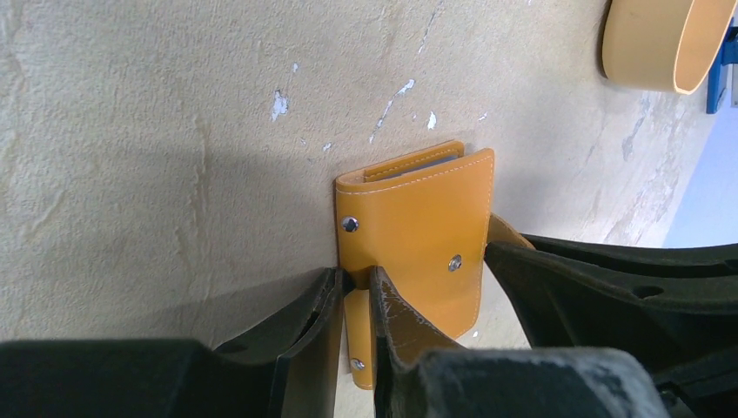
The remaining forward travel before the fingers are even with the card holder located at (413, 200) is 2.1 cm.
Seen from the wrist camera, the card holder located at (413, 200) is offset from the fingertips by 2.3 cm to the right.
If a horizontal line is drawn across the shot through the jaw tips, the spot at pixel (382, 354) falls below it.
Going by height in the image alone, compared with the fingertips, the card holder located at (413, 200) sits higher.
